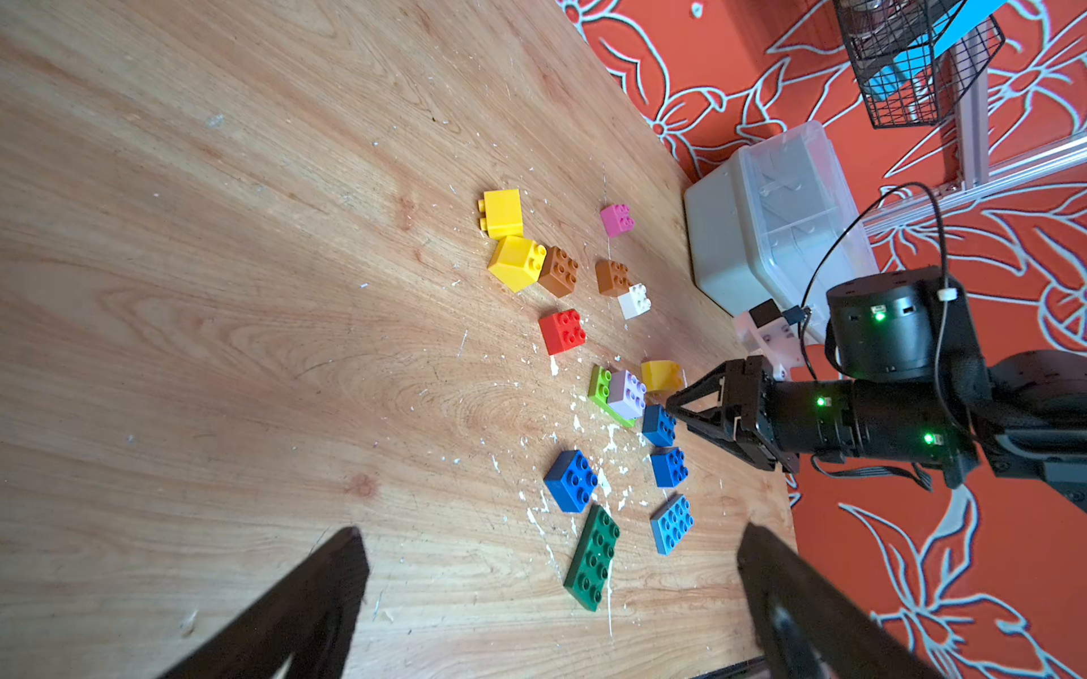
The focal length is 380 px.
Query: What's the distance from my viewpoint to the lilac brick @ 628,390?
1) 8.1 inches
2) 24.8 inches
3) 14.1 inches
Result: 3)
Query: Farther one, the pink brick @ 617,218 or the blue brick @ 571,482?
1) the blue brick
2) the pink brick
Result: 2)
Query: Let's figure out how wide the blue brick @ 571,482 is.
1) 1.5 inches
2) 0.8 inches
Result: 1)
